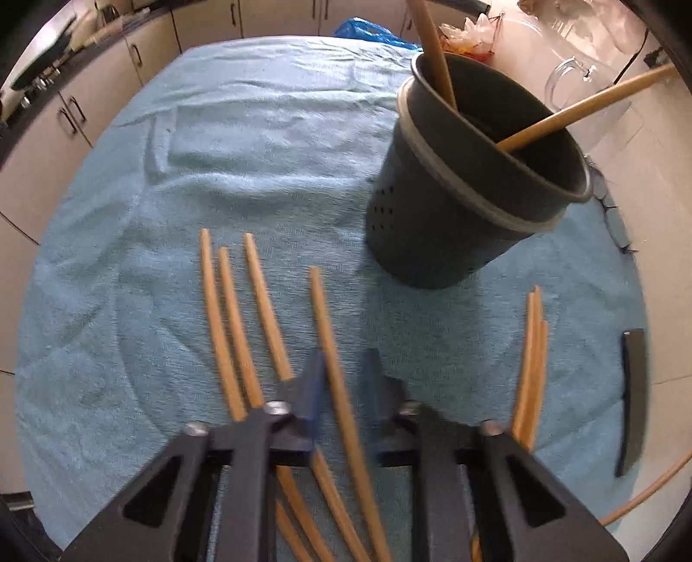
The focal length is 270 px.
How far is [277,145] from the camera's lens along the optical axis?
0.172 m

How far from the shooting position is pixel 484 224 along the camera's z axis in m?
0.079

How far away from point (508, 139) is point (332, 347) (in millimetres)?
130

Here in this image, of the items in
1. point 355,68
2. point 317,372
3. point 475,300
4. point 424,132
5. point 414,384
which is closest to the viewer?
point 424,132

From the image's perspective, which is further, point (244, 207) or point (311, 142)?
point (311, 142)

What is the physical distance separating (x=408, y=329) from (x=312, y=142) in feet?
0.485

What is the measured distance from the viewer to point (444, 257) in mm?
110

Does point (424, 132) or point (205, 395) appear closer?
point (424, 132)

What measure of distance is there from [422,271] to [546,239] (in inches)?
5.75

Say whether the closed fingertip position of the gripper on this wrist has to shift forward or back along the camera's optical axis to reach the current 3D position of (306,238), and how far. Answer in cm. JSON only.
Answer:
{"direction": "forward", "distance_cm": 1.9}

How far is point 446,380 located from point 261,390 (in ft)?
0.320

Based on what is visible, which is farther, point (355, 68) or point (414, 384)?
point (355, 68)

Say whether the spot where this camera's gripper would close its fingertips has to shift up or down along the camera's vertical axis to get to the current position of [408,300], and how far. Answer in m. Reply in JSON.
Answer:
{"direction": "up", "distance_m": 0.028}

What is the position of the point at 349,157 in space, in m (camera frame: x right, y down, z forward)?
(0.004, -0.093, 0.174)

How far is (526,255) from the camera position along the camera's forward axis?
0.548 feet

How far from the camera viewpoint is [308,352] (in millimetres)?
129

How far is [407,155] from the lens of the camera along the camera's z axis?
83mm

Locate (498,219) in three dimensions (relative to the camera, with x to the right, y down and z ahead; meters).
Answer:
(0.050, -0.022, 0.073)

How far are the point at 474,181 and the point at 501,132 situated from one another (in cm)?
6.7

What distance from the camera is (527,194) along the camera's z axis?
0.199ft

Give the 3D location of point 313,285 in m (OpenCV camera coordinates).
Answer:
(-0.016, -0.002, 0.141)

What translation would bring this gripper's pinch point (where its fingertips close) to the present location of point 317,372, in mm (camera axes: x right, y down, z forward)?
(-10, -2, -31)

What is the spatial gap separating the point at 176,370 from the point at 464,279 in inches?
6.89

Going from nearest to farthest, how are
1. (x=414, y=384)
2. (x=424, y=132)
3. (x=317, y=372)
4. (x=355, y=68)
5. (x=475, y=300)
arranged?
(x=424, y=132), (x=317, y=372), (x=414, y=384), (x=475, y=300), (x=355, y=68)

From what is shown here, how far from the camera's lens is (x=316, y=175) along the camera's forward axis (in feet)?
0.542

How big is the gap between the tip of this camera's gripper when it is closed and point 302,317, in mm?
29

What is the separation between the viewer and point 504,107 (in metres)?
0.087
